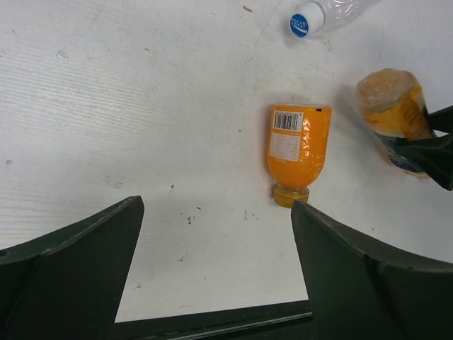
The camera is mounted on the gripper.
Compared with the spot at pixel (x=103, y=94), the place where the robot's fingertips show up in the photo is lower.
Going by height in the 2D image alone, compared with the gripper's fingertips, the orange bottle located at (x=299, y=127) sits higher.
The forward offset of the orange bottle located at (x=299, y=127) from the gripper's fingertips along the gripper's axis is 132 millimeters.
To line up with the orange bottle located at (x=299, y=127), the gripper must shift right.
